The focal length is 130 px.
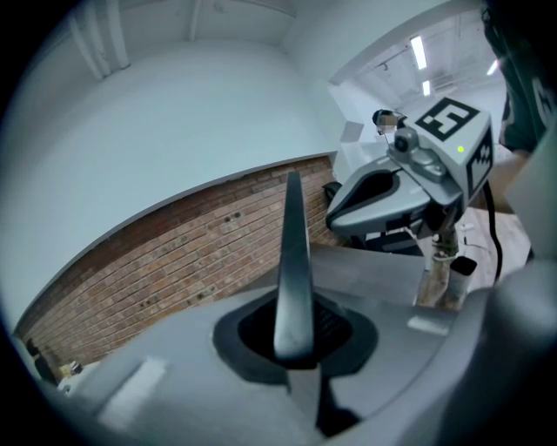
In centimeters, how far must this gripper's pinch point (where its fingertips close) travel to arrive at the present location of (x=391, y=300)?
44.9

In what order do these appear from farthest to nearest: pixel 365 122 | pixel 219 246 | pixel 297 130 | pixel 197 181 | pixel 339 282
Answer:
pixel 365 122
pixel 297 130
pixel 219 246
pixel 197 181
pixel 339 282

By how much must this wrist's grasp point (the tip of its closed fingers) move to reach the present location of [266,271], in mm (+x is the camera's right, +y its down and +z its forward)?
(-122, 295, 772)

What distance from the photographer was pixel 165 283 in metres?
0.583

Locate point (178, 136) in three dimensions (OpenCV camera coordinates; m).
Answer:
(-0.568, -0.465, 0.531)

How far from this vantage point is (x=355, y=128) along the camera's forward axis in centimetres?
101.0

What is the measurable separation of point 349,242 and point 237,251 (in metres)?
1.106

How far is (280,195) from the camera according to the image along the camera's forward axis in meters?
0.959

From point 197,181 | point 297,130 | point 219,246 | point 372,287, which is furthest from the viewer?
point 297,130

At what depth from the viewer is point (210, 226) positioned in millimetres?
733

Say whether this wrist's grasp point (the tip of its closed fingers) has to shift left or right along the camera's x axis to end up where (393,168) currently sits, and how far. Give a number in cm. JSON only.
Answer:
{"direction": "right", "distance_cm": 11.2}

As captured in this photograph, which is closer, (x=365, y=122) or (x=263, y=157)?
(x=263, y=157)

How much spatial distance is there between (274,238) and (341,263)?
474 millimetres

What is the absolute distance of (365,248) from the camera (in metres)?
0.865

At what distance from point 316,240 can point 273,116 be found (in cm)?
103.3

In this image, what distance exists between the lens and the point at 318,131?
1.009 m

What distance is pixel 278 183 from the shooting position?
0.951m

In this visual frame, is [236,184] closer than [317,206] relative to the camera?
Yes

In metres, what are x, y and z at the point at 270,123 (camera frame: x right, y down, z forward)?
(-0.090, -0.685, 0.790)

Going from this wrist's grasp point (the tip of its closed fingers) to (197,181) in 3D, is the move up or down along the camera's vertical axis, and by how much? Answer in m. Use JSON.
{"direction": "up", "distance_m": 0.258}

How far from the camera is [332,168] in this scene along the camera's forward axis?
123.6 centimetres

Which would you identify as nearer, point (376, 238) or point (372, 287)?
point (372, 287)

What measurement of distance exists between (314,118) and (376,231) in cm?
130.6

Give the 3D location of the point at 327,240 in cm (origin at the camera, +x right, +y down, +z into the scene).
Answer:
(40.4, 17.6, 115.3)

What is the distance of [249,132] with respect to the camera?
2.368ft

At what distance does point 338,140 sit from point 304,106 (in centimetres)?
43.7

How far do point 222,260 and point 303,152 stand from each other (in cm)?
93.2
